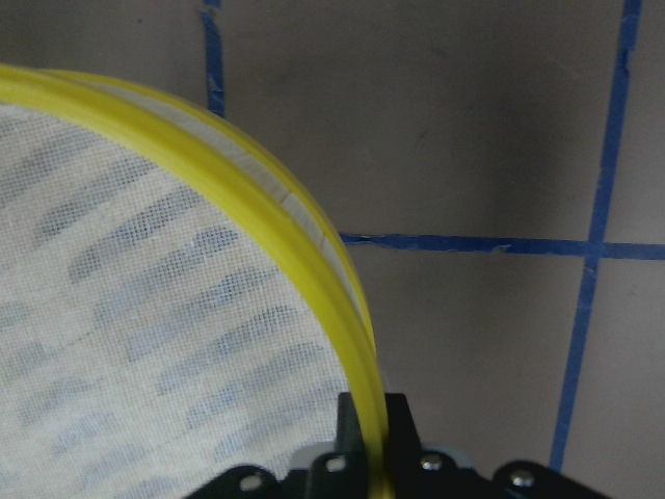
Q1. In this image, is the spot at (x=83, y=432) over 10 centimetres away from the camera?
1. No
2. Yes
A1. 2. Yes

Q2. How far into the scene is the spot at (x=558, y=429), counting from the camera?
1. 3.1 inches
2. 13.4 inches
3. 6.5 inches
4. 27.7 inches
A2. 2. 13.4 inches

